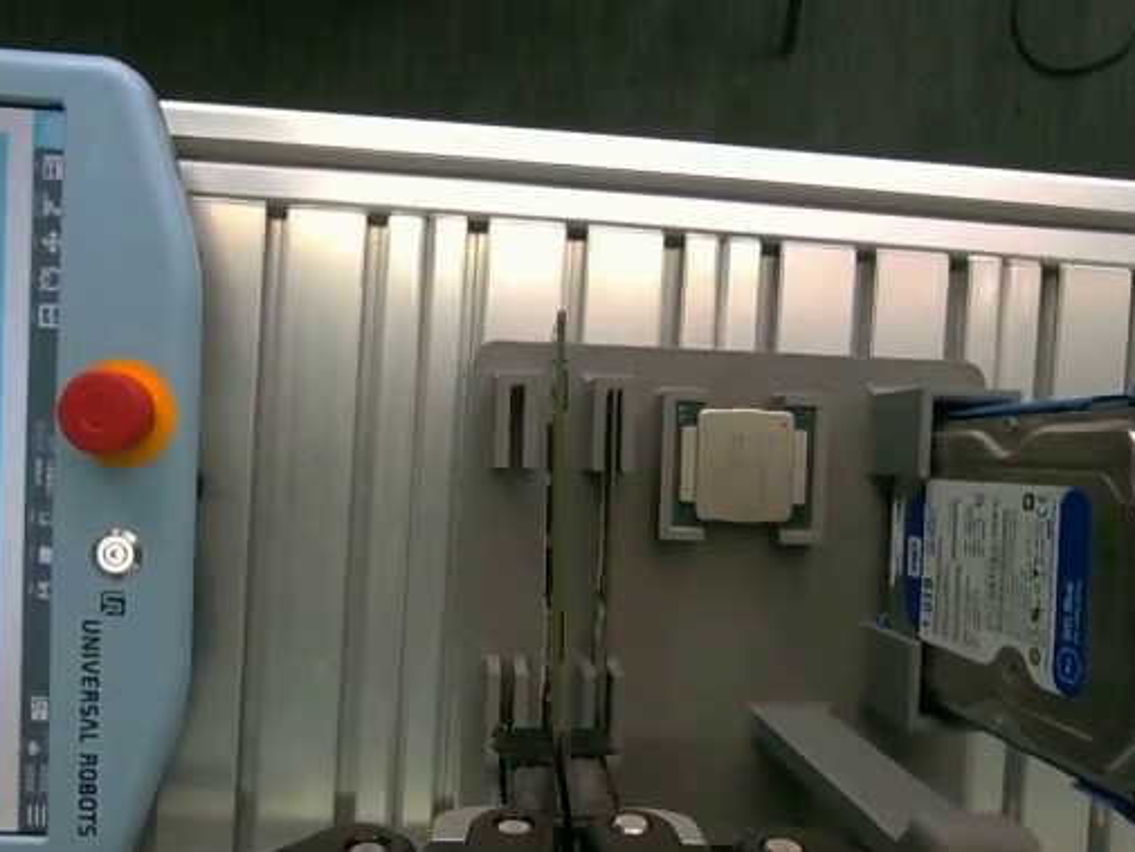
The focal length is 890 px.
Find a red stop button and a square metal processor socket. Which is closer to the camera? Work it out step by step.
Red stop button: pixel (104, 405), depth ≈ 29.1 cm
Square metal processor socket: pixel (745, 443), depth ≈ 34.0 cm
Depths: 29.1 < 34.0
Closer to the camera: red stop button
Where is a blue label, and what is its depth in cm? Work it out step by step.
Pixel: (1073, 547)
Opposite edges: (1068, 695), (1077, 491)
Size in the image = √((1077 − 1068)² + (695 − 491)²) = 204 px
True size ≈ 5.7 cm
Distance from the camera = focal length × true size / size in the image = 890 × 5.7 / 204 = 24.9 cm
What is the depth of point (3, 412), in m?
0.312
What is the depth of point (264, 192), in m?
0.348
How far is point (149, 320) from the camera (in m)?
0.308
